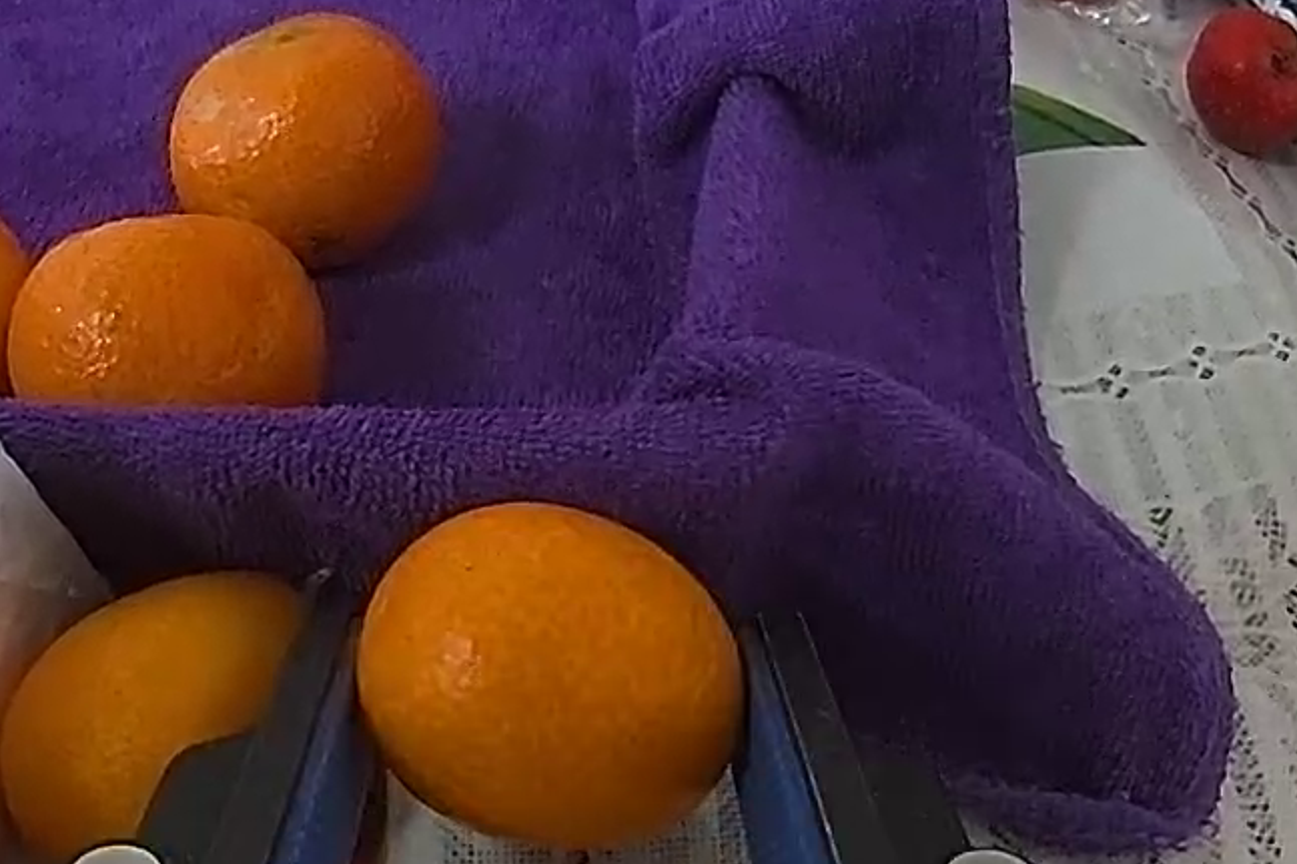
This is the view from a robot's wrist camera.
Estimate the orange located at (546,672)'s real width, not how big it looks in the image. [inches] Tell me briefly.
It's about 1.4 inches across.
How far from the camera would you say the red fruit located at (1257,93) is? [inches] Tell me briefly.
About 7.7 inches.
